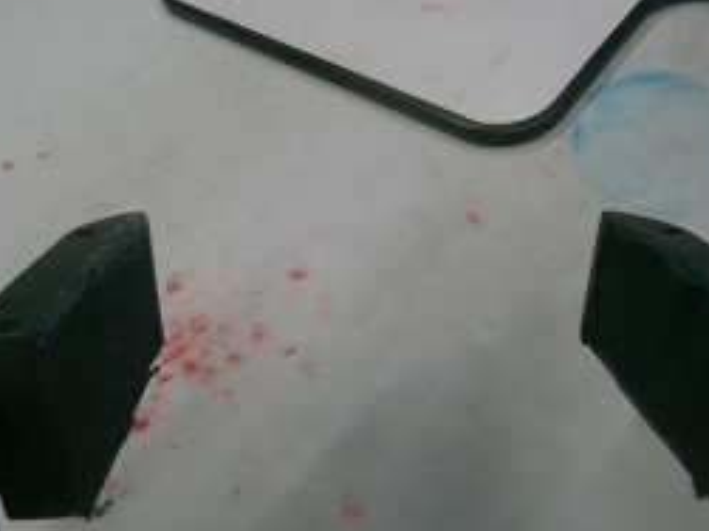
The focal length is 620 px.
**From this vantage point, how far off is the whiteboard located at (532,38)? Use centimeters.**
18.0

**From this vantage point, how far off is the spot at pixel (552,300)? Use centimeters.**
13.7

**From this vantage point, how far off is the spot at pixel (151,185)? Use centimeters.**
17.8

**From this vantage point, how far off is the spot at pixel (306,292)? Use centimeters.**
14.8

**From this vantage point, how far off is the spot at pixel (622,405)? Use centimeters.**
12.2

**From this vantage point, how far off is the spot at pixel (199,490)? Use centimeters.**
12.6

